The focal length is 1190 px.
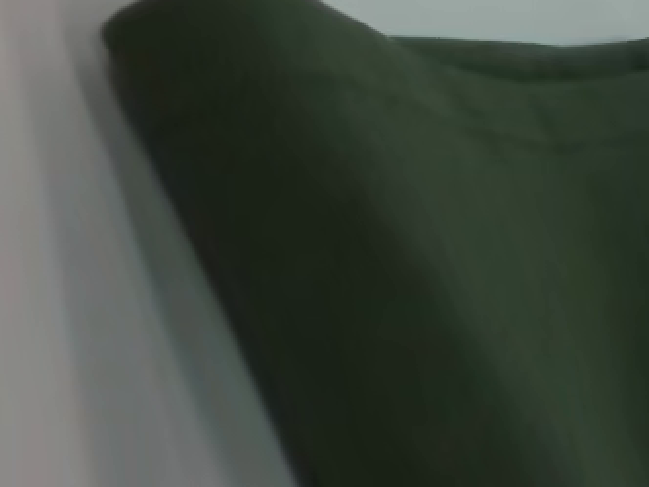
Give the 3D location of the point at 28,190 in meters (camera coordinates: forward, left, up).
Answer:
(0.174, 0.042, 0.007)

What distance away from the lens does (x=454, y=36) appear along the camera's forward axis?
0.956 feet

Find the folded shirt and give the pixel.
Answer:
[595, 388]

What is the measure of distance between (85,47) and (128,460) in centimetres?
6.6

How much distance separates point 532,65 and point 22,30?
161 mm

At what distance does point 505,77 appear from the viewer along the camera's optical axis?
29.5cm

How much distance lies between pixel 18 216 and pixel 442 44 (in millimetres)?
134

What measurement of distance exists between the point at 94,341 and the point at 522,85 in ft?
0.517

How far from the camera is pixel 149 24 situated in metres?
0.200

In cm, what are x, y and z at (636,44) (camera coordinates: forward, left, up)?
(37.0, -9.8, 6.3)

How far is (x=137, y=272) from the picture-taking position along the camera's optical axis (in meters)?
0.184

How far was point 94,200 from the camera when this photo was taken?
0.183 metres

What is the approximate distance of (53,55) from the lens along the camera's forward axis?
18.7 cm

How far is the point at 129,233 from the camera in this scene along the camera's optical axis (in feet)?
0.610

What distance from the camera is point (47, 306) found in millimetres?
169

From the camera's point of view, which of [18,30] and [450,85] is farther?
[450,85]
